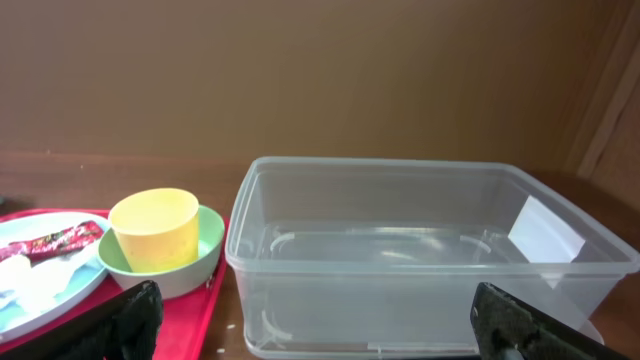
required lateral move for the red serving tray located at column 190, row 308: Left
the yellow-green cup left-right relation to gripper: Left
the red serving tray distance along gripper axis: 15 cm
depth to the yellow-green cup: 32 cm
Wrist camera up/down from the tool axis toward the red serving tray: Down
